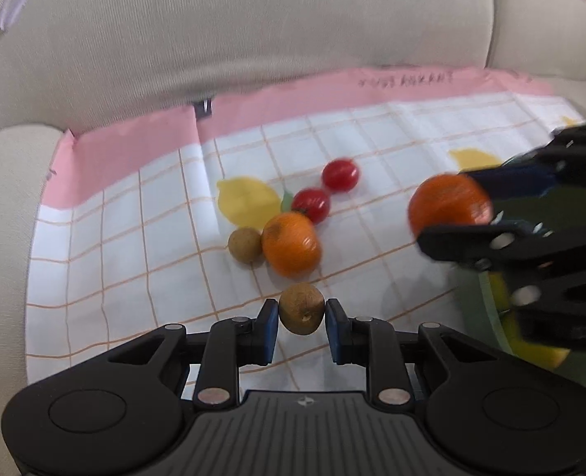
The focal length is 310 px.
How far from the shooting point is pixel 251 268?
9.14 inches

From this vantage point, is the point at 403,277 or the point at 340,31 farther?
the point at 340,31

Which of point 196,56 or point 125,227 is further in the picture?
point 196,56

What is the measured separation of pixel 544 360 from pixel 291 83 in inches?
15.33

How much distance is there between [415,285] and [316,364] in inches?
3.89

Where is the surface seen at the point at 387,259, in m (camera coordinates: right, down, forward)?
(0.075, 0.017, 0.237)

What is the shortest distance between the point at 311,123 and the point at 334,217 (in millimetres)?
116

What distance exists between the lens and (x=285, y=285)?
226mm

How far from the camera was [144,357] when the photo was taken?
7.9 cm

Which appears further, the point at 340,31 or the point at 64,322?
the point at 340,31

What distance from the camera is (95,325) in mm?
210

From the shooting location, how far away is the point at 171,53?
309mm

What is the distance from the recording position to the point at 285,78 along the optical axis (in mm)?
377

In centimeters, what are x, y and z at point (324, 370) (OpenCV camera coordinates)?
(2.1, 9.1, 19.7)

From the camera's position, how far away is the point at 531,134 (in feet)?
1.026

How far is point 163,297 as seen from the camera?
0.221 metres

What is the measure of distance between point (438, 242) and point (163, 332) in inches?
4.47

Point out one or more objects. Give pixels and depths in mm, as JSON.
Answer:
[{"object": "green plate", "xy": [485, 301], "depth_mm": 157}, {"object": "checked cloth", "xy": [118, 247], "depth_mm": 247}, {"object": "kiwi", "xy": [302, 308], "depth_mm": 145}]
